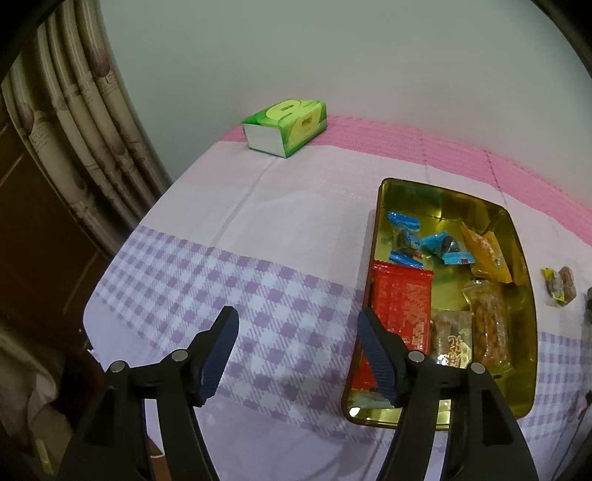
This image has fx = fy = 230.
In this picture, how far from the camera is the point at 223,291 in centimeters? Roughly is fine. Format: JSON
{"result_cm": 22}
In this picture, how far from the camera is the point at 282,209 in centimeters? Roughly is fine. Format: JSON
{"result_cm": 28}
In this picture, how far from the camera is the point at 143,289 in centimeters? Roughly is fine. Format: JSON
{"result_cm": 23}
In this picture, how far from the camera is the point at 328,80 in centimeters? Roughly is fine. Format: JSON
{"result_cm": 38}
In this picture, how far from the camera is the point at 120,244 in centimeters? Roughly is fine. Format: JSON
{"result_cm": 72}
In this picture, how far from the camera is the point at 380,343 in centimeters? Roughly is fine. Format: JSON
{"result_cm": 8}
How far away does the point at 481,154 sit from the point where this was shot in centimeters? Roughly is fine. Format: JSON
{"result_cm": 32}
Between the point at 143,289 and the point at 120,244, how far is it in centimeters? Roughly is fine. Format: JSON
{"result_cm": 72}
